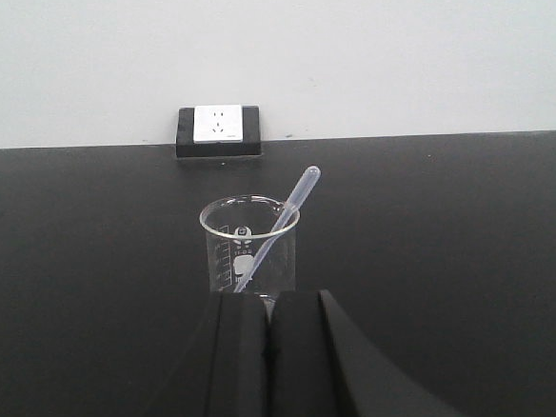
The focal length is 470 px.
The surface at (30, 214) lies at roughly 0.60 m from the camera.
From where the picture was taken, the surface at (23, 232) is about 0.55 m away.
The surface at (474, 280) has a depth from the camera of 0.44 m.
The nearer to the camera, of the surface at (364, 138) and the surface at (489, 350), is the surface at (489, 350).
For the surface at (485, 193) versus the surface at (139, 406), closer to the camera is the surface at (139, 406).
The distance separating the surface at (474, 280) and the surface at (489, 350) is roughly 0.10 m.
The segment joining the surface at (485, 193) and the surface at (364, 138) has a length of 0.31 m.
